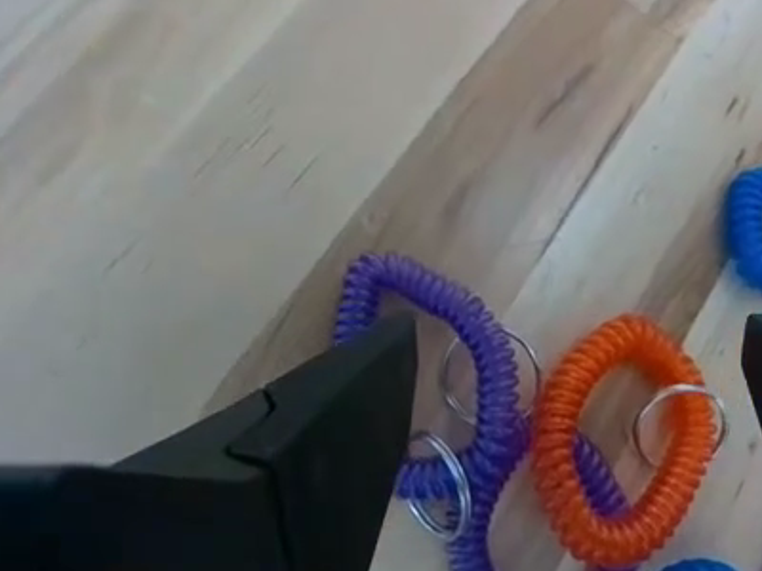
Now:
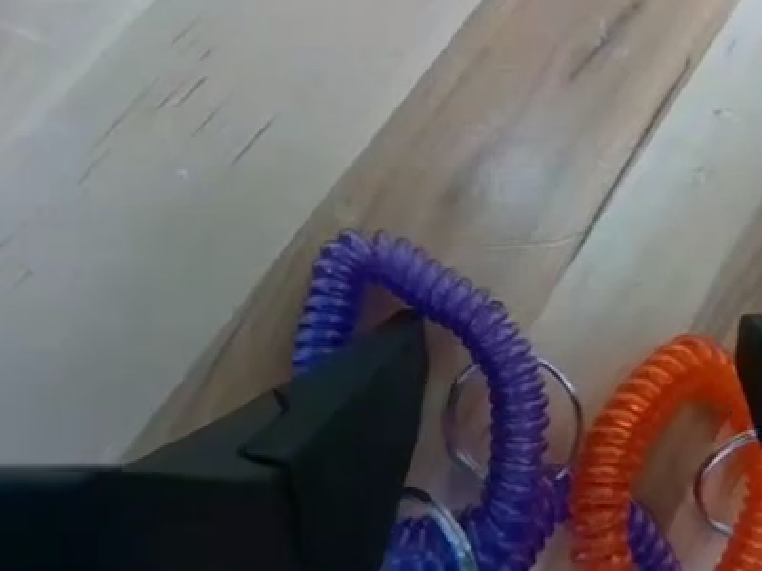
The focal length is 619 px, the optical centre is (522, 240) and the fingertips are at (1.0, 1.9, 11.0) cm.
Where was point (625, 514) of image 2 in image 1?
[574, 448]
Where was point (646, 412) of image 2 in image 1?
[592, 372]
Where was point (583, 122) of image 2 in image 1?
[548, 157]
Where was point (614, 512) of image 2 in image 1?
[564, 449]
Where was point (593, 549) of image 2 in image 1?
[549, 478]
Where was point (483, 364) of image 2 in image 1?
[468, 343]
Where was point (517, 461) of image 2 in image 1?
[496, 410]
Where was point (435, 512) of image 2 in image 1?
[439, 448]
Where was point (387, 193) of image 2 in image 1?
[400, 210]
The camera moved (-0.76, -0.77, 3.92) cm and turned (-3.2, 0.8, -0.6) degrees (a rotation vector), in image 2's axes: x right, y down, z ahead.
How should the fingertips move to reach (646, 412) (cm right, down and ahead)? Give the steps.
Same point in image 1: (592, 372)
Lens distortion: small
Corrected for the turn = (592, 372) rotated by (3.2, -0.8, 0.6) degrees = (581, 337)
Shift in y = 337 − 412 = -75 px
Pixels from centre = 337 − 240 = 97 px
Depth = (focal length × move down − pixels from centre × move ahead) ÷ shift = (619 × (-0.77) − 97 × 3.92) ÷ (-75) = (-476.63 − 380.24) ÷ (-75) = -856.87 ÷ (-75) = 11.4 cm
Right of the camera = (x − centre x) × depth ÷ focal length = (646 − 522) × 11.4 ÷ 619 = 2.3 cm
Down from the camera = (y − centre y) × depth ÷ focal length = (412 − 240) × 11.4 ÷ 619 = 3.2 cm
From the fingertips = (right, down, depth) − fingertips = (2.3, 3.2, 11.4) − (1.0, 1.9, 11.0) = (1.3, 1.3, 0.4) cm
Between the fingers? maybe
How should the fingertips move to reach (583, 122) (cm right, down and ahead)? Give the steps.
Same point in image 1: (548, 157)
Lens distortion: small
Corrected for the turn = (548, 157) rotated by (3.2, -0.8, 0.6) degrees = (541, 122)
Shift in x = 541 − 583 = -42 px
Pixels from centre = 541 − 522 = 19 px
Depth = (focal length × move right − pixels from centre × move ahead) ÷ shift = (619 × (-0.76) − 19 × 3.92) ÷ (-42) = (-470.44 − 74.48) ÷ (-42) = -544.92 ÷ (-42) = 13.0 cm
Right of the camera = (x − centre x) × depth ÷ focal length = (583 − 522) × 13.0 ÷ 619 = 1.3 cm
Down from the camera = (y − centre y) × depth ÷ focal length = (122 − 240) × 13.0 ÷ 619 = -2.5 cm
From the fingertips = (right, down, depth) − fingertips = (1.3, -2.5, 13.0) − (1.0, 1.9, 11.0) = (0.3, -4.4, 2.0) cm
Between the fingers? no
